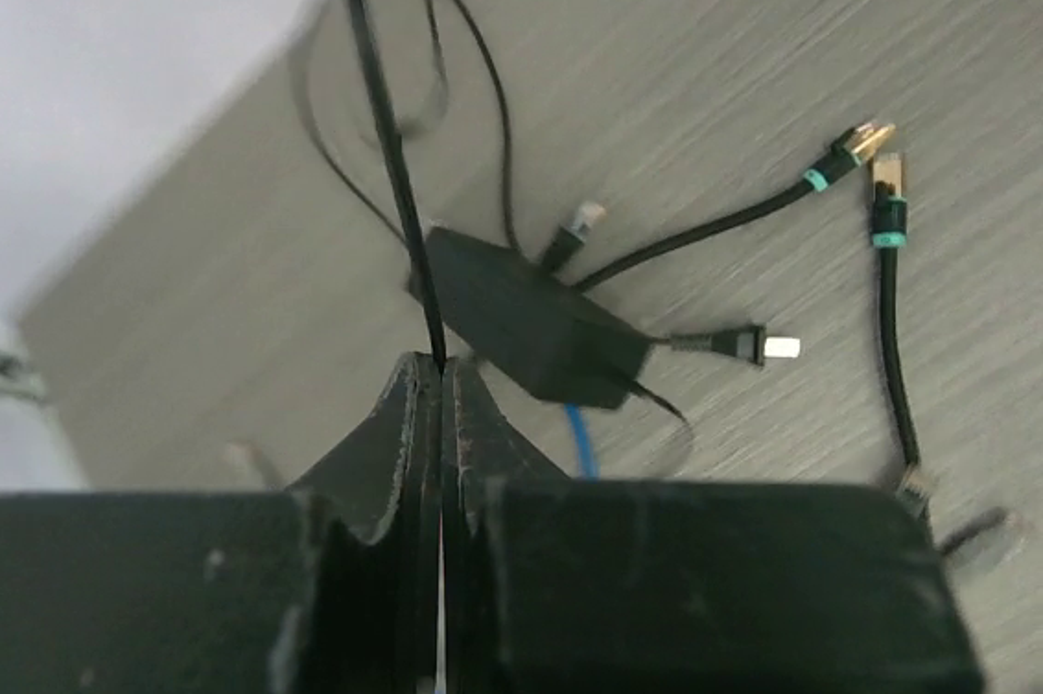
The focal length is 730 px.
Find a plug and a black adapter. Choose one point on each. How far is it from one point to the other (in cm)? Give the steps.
Plug: at (750, 343), depth ≈ 34.1 cm
Black adapter: at (570, 352), depth ≈ 29.8 cm
Difference in the image plane ≈ 9.3 cm
Depth difference = 34.1 - 29.8 = 4.3 cm
Straight-line distance = sqrt(difference in the image plane^2 + depth difference^2) = sqrt(9.3^2 + 4.3^2) = 10.2 cm
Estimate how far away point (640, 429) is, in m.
0.36
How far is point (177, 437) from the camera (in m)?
0.45
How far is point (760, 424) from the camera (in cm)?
34.0
